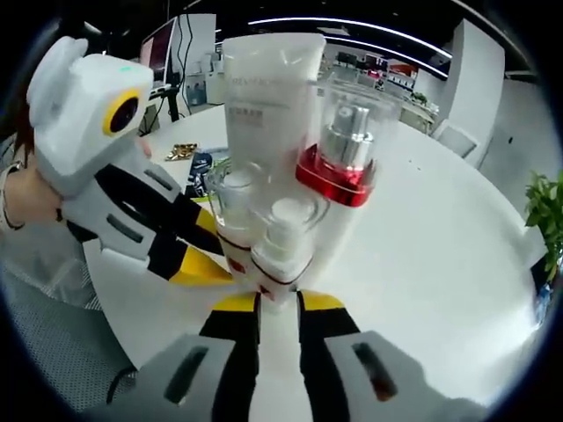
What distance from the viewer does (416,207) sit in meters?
0.259

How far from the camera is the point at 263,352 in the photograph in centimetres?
12.0

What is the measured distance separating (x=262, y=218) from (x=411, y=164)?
0.467 m

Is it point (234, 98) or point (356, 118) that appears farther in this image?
point (234, 98)

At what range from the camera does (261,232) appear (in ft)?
0.281

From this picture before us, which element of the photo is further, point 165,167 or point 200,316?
point 165,167

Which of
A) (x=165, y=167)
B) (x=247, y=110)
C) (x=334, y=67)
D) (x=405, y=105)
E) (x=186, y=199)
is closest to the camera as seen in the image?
(x=247, y=110)

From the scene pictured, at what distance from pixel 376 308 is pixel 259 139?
0.601 ft

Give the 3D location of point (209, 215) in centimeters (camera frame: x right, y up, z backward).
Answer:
(-5.5, -0.4, -13.9)

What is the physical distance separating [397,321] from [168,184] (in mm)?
247

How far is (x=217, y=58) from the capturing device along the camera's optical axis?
2.672 meters

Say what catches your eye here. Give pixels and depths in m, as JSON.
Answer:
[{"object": "small bottle", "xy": [281, 242], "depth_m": 0.078}]

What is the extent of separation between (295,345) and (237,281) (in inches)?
2.97

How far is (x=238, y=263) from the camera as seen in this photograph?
0.117 meters

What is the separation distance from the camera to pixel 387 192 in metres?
0.282

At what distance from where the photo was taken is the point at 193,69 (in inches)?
104.32

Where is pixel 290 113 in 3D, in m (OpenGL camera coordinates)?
(0.005, 0.045, -0.079)

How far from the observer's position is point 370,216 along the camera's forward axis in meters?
0.238
